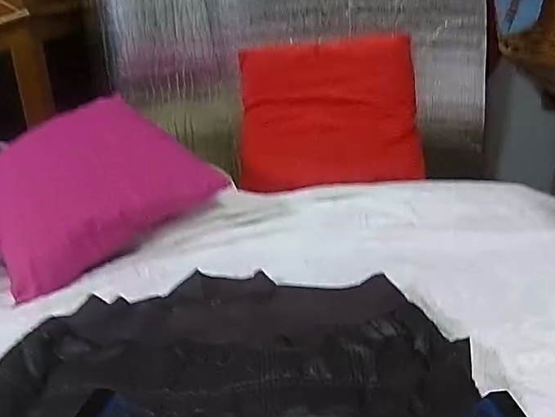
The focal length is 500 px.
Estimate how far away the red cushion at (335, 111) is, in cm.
115.4
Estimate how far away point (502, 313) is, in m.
0.60
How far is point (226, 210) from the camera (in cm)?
90.8
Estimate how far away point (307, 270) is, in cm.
73.0
